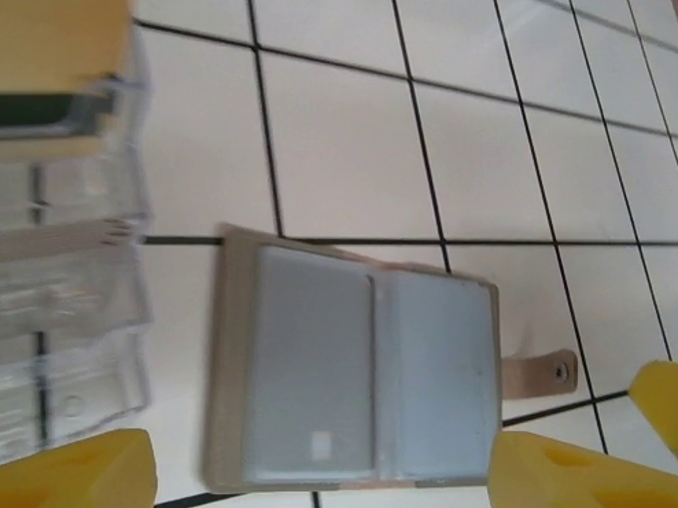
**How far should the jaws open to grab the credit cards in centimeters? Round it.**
approx. 10 cm

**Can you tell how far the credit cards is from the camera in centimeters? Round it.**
approx. 23 cm

